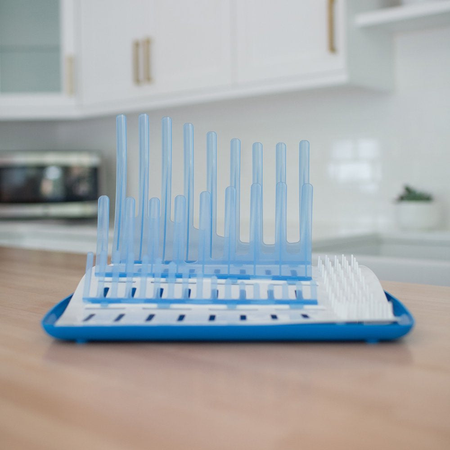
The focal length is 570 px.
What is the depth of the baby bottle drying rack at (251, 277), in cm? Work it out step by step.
Endpoints: (41, 321), (413, 321)
True size ≈ 34.3 cm
Size in pixels = 413 - 41 = 372 px
Depth = focal length * true size / size in pixels = 570 * 34.3 / 372 = 52.6 cm
